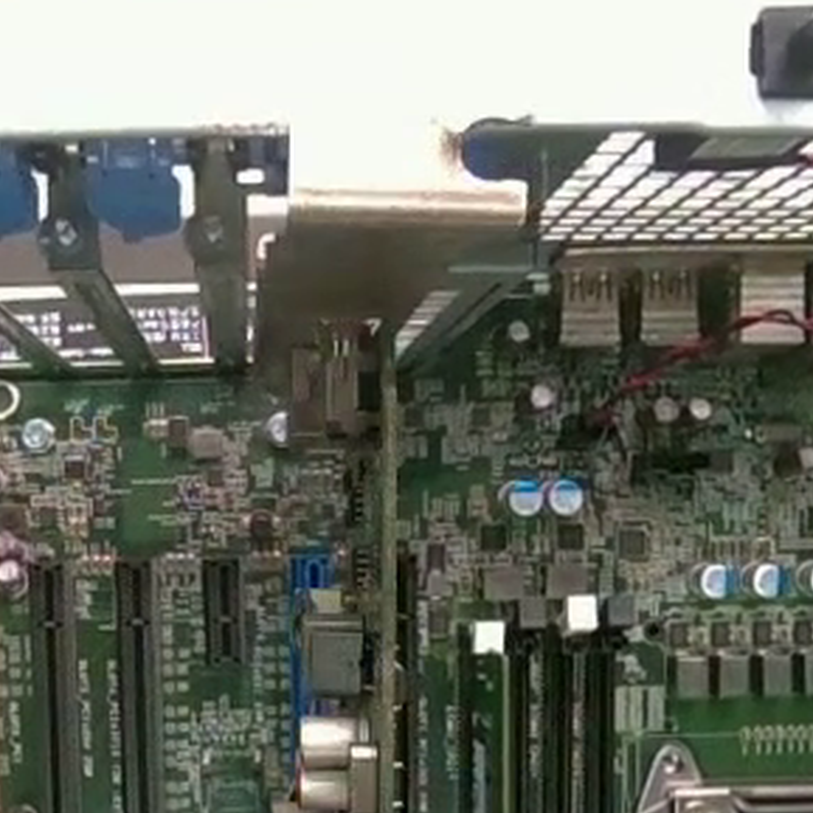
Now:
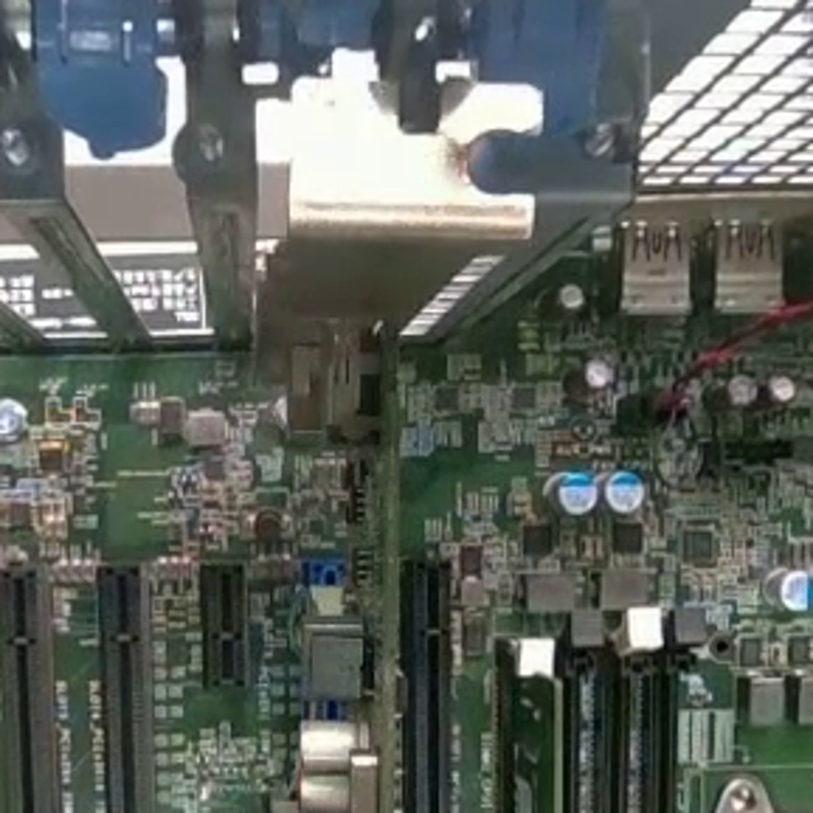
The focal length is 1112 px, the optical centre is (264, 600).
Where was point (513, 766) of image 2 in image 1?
[472, 733]
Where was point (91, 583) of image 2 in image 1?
[109, 576]
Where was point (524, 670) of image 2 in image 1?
[479, 649]
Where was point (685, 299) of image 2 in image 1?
[615, 333]
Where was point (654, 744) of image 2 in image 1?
[594, 714]
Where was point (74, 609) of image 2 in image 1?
[94, 598]
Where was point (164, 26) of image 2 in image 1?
[178, 144]
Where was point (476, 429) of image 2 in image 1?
[440, 443]
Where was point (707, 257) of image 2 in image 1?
[635, 297]
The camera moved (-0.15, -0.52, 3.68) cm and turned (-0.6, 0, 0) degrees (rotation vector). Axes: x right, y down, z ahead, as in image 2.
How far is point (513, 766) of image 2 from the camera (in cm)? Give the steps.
Match in image 1: (472, 733)
Lens distortion: small
With the camera's turn undone = (472, 733) rotated by (0.6, 0, 0) degrees = (472, 721)
Disparity in y = 721 - 766 = -45 px
Pixels from centre = 721 - 600 = 121 px
Depth = (focal length × move down - pixels from centre × move ahead) / disparity = (1112 × (-0.52) - 121 × 3.68) / (-45) = (-578.24 - 445.28) / (-45) = -1023.52 / (-45) = 22.7 cm
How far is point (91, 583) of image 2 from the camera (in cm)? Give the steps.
Match in image 1: (109, 576)
Lens distortion: small
With the camera's turn undone = (109, 576) rotated by (0.6, 0, 0) degrees = (109, 564)
Disparity in y = 564 - 583 = -19 px
Pixels from centre = 564 - 600 = -36 px
Depth = (focal length × move down - pixels from centre × move ahead) / disparity = (1112 × (-0.52) - (-36) × 3.68) / (-19) = (-578.24 - (-132.48)) / (-19) = -445.76 / (-19) = 23.5 cm
